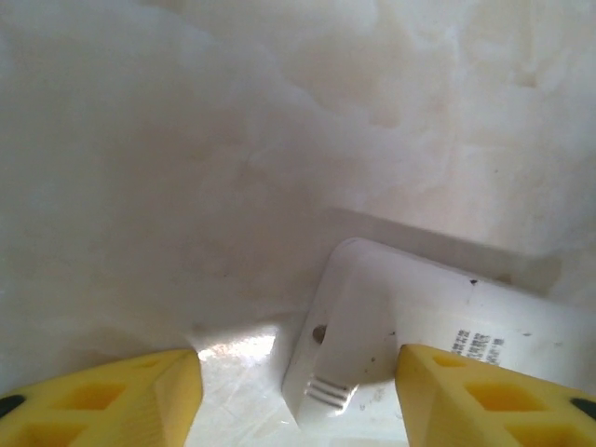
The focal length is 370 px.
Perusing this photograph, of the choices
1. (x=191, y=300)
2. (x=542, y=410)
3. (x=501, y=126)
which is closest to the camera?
(x=542, y=410)

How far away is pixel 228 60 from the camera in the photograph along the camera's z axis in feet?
0.254

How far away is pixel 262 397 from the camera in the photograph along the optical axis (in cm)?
10.1

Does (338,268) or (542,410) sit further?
(338,268)

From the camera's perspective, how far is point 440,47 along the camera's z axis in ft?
0.322

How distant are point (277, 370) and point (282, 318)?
0.016 metres

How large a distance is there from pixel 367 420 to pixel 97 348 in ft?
0.233

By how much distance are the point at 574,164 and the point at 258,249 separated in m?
0.124

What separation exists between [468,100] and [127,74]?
9.1 cm

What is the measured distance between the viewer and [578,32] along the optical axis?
11.8 cm

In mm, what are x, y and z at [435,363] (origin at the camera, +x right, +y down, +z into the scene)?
(31, 29, 77)

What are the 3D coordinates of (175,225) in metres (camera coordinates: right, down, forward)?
(-0.026, 0.000, 0.081)

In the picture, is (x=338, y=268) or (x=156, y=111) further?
(x=338, y=268)

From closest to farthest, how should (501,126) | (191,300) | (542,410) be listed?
1. (542,410)
2. (191,300)
3. (501,126)

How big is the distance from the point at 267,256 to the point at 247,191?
17 mm

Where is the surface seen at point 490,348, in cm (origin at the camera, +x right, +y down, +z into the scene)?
(6.0, 3.7, 10.9)

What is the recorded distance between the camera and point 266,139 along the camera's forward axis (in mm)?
85

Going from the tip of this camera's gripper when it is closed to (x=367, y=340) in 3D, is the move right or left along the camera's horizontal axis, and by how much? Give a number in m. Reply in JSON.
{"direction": "right", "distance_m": 0.018}

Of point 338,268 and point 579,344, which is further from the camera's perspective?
point 579,344

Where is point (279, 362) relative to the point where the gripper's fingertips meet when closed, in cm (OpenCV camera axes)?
(-0.4, 0.3, 0.7)

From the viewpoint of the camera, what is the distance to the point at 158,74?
73 millimetres

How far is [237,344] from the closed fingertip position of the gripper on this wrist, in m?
0.015

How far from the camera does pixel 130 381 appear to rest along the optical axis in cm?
6.9

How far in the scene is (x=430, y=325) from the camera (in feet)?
0.319

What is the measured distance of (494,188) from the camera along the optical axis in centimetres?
12.0

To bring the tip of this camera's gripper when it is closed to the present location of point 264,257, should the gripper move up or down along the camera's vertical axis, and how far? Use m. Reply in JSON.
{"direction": "up", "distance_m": 0.027}
